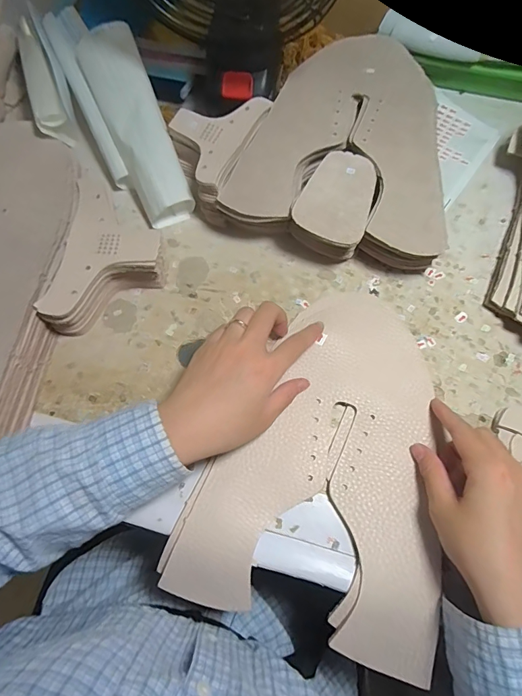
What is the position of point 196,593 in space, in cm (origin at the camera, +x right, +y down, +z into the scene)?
(-4.9, 18.6, 30.6)

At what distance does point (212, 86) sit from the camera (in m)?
0.41

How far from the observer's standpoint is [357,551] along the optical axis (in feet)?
0.98

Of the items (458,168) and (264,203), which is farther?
(458,168)

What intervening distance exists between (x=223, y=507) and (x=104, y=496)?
0.09m

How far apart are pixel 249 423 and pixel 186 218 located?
23.5 centimetres

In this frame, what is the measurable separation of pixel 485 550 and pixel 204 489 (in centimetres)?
19.3

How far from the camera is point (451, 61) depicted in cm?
43.5

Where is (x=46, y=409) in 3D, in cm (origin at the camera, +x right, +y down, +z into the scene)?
(-18.2, 5.3, 34.3)

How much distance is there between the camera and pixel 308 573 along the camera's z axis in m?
0.30

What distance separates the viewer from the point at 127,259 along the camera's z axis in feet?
1.12

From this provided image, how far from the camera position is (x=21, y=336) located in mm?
318

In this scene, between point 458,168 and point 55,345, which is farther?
point 458,168

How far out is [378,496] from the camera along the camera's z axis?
0.31 metres

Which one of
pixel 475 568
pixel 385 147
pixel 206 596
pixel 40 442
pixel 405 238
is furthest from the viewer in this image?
pixel 385 147

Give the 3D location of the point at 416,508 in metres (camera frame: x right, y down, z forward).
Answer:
(0.117, 0.121, 0.303)

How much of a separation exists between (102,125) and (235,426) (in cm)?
34.5

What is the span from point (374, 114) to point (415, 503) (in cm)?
35.7

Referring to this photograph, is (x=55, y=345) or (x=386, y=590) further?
(x=55, y=345)

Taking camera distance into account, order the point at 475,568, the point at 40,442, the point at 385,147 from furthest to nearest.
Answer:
the point at 385,147
the point at 40,442
the point at 475,568

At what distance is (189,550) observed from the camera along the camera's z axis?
304mm

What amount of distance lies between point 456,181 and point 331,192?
6.63 inches

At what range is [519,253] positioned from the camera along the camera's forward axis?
0.37m
